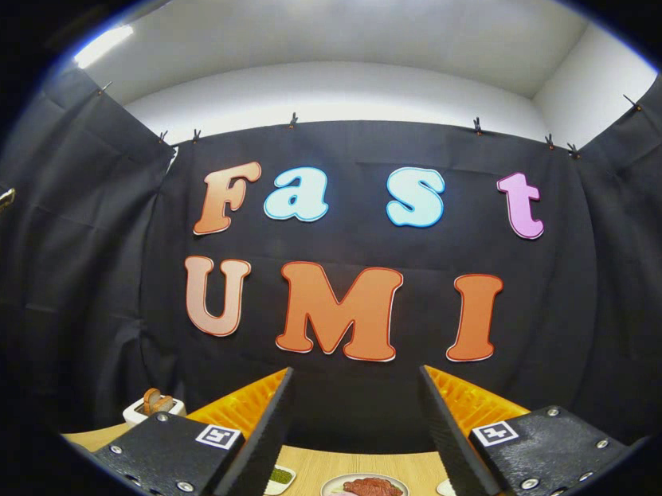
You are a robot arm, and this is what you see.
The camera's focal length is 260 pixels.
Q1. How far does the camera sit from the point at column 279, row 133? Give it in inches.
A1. 38.6 inches

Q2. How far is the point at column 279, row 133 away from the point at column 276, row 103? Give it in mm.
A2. 313 millimetres

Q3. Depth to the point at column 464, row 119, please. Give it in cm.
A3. 92.9 centimetres

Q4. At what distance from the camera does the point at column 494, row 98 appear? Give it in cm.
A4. 99.9 centimetres

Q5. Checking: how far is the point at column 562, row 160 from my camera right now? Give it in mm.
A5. 692 millimetres

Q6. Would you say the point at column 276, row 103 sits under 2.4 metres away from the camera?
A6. Yes

